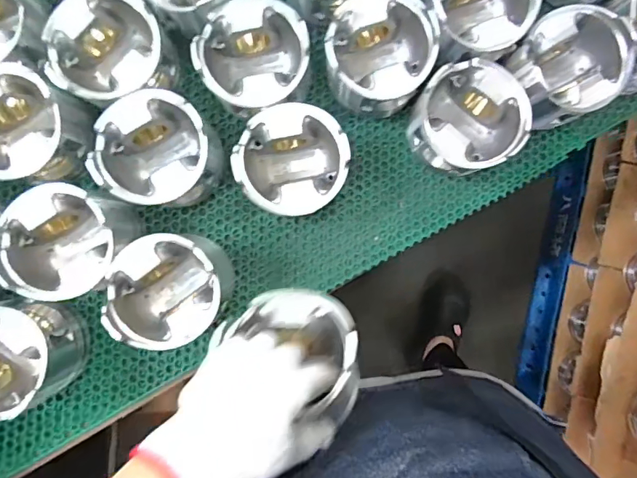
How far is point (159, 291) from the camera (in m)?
0.449
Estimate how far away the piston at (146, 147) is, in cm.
50.2
